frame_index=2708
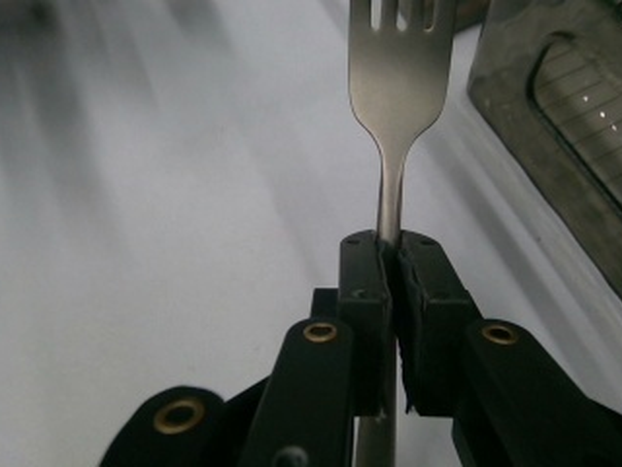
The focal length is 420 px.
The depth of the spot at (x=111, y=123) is 21.1 cm.
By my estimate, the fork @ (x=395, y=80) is 8.7 cm from the camera.
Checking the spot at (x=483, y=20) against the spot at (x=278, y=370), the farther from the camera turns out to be the spot at (x=483, y=20).
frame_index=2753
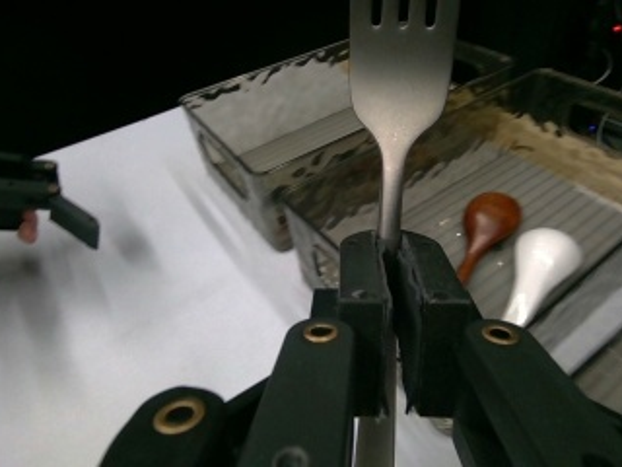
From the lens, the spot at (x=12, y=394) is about 28.1 cm away.
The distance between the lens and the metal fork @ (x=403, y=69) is 8.9 cm.
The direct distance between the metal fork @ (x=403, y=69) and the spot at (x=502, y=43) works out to 143.2 cm.
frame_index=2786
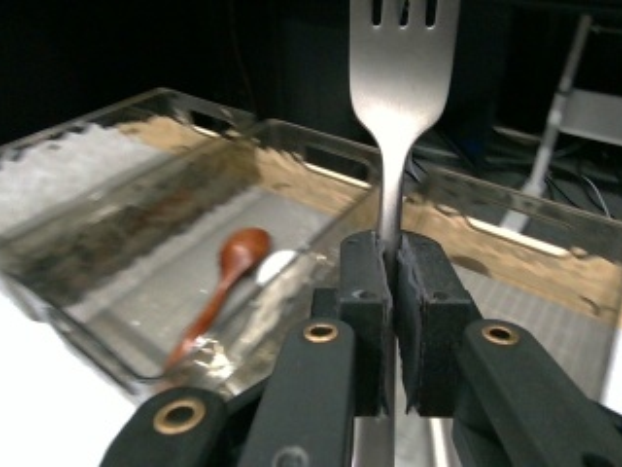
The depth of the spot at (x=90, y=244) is 34.4 cm.
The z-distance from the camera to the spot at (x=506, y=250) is 33.8 cm.
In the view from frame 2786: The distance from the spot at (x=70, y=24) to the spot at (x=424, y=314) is 120.3 cm.
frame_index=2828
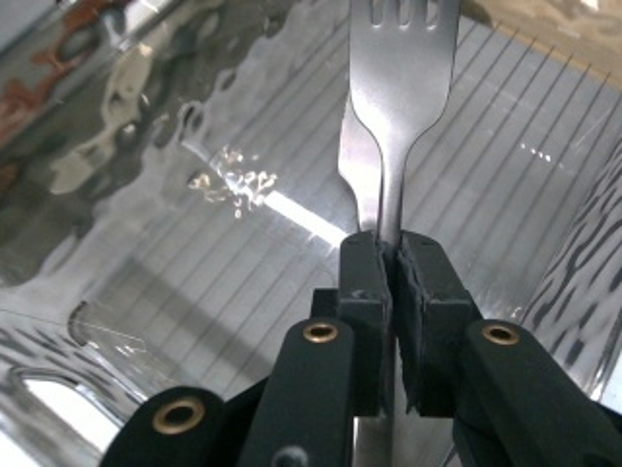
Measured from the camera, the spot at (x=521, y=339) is 6.5 cm away.
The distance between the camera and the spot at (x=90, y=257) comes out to 18.6 cm.
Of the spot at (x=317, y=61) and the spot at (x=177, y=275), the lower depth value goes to the spot at (x=177, y=275).
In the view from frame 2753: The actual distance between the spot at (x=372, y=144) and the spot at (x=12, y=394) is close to 29.0 cm.
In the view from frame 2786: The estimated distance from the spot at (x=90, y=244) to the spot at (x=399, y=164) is 31.6 cm.
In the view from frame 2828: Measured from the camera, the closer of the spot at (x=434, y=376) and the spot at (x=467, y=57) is the spot at (x=434, y=376).
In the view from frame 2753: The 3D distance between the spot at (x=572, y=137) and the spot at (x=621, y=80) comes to 141.6 cm.
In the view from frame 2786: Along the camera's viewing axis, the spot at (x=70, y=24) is 101.0 cm out.
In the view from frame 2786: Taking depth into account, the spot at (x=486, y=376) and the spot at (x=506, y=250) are 31.1 cm apart.
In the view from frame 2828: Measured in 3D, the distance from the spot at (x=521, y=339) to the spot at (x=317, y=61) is 18.4 cm.
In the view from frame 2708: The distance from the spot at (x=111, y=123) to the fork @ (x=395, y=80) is 16.9 cm.
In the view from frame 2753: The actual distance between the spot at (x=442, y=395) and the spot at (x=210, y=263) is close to 28.5 cm.
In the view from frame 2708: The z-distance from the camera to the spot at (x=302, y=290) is 16.4 cm.
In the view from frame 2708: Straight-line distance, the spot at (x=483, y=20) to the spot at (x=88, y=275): 21.1 cm.
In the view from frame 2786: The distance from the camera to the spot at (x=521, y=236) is 32.5 cm.
